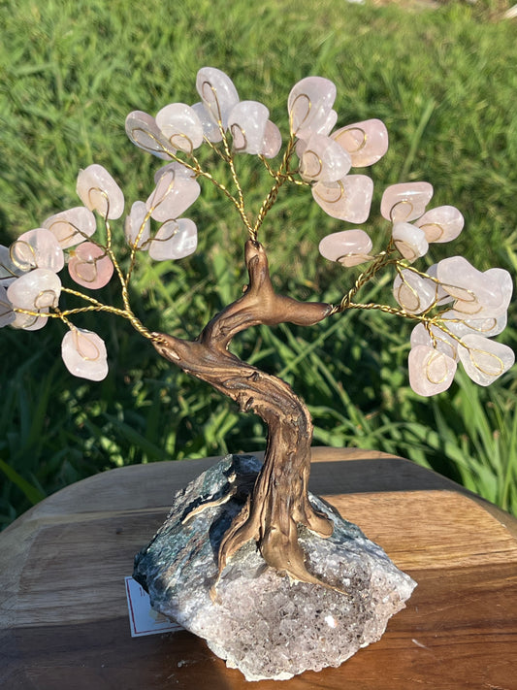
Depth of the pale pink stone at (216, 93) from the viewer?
0.418 m
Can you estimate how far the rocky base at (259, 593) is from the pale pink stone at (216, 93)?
0.201 m
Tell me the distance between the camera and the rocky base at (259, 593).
0.449 m
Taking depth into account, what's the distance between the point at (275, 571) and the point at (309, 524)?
0.026 m
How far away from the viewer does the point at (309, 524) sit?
0.468 m
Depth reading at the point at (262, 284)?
0.426 m
